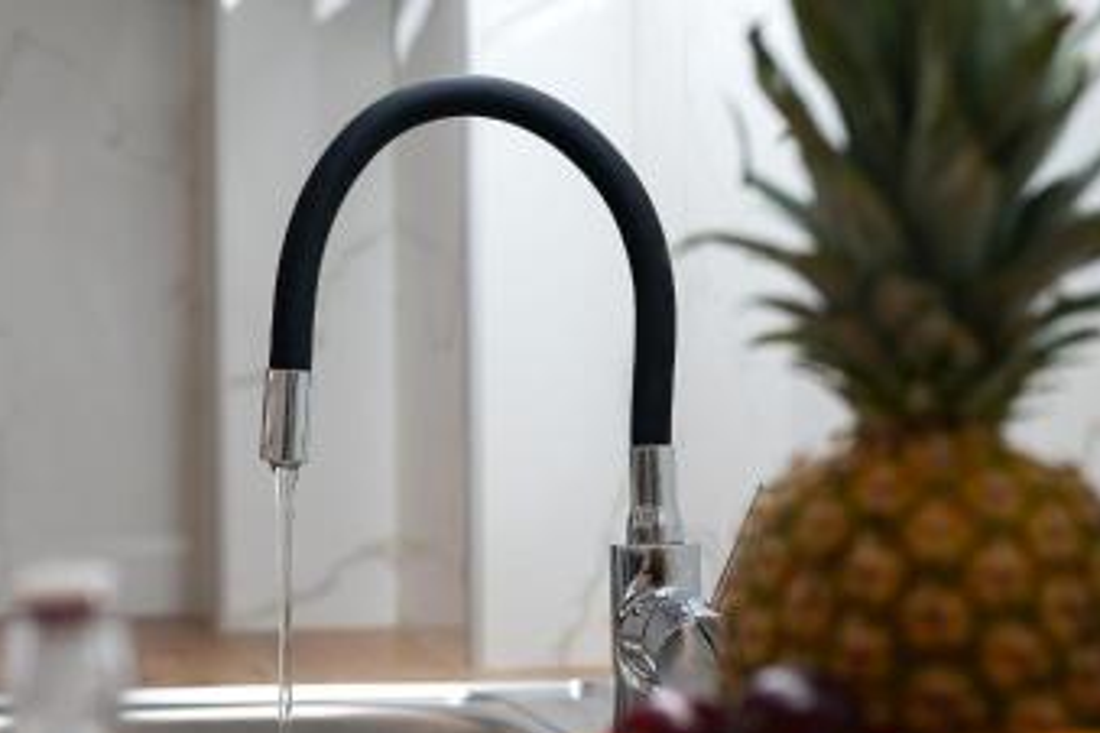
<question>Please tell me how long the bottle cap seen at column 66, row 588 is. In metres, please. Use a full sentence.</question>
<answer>Measured end to end, the bottle cap seen at column 66, row 588 is approximately 0.026 m.</answer>
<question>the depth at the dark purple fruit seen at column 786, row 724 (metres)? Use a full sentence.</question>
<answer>The dark purple fruit seen at column 786, row 724 lies at roughly 0.890 m from the camera.</answer>
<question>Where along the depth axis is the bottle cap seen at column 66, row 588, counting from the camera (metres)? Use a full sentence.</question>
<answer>As far as I can tell, the bottle cap seen at column 66, row 588 is 0.844 m from the camera.</answer>
